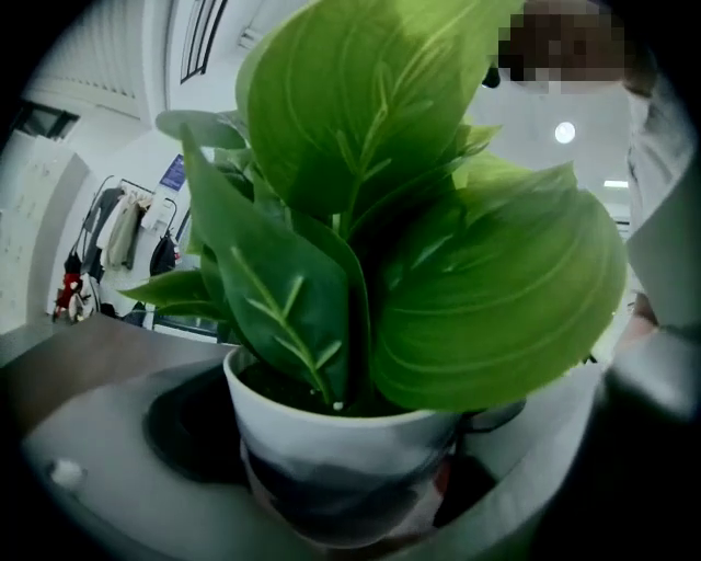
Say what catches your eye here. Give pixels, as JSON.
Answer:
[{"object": "white flower pot", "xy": [328, 433]}]

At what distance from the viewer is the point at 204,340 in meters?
1.847
